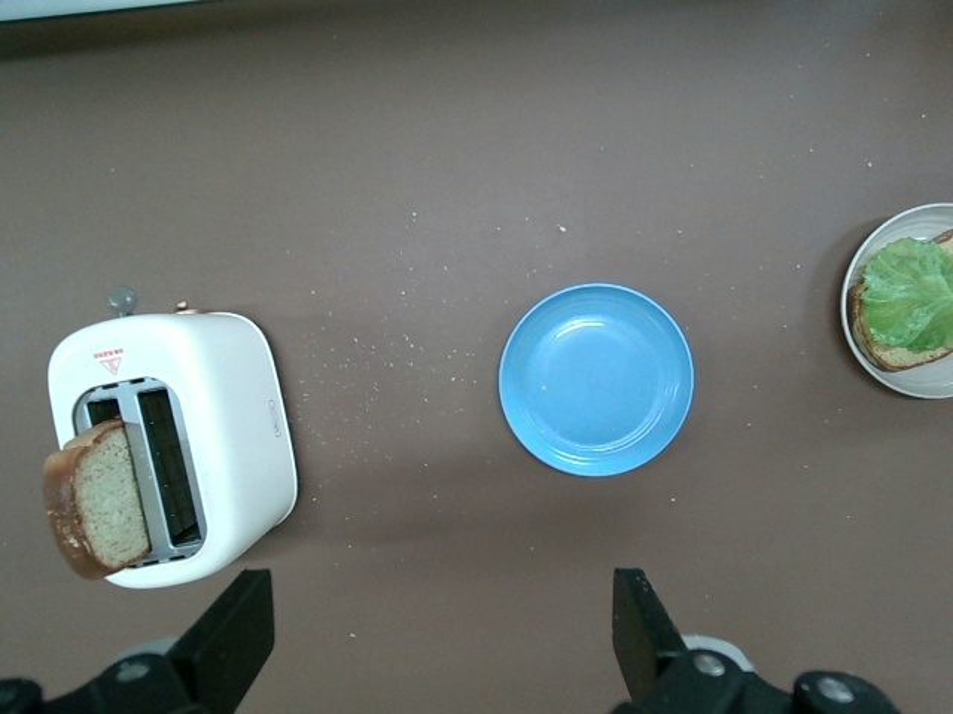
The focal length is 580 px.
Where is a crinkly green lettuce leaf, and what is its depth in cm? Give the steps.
Position in the image: (909, 281)
Endpoints: (907, 238), (907, 348)
Span in pixels = 348 - 238 = 110 px
Real span ~ 11.2 cm
Distance = focal length * real span / span in pixels = 580 * 11.2 / 110 = 59.1 cm
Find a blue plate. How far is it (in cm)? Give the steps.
Position in the image: (597, 372)
Endpoints: (499, 380), (693, 380)
Span in pixels = 693 - 499 = 194 px
Real span ~ 19.7 cm
Distance = focal length * real span / span in pixels = 580 * 19.7 / 194 = 58.9 cm
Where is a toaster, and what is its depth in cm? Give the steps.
Position in the image: (186, 375)
Endpoints: (144, 314), (209, 573)
Span in pixels = sqrt((209 - 144)**2 + (573 - 314)**2) = 267 px
Real span ~ 21.5 cm
Distance = focal length * real span / span in pixels = 580 * 21.5 / 267 = 46.7 cm
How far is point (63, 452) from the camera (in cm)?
40.1
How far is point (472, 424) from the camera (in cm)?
61.6
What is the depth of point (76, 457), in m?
0.401
